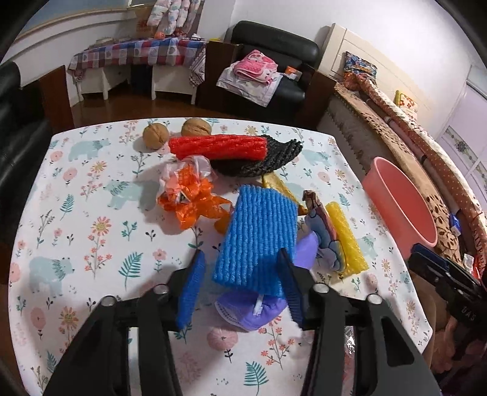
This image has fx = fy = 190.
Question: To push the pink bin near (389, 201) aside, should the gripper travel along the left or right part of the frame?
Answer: right

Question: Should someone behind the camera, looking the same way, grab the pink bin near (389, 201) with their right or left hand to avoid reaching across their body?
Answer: right

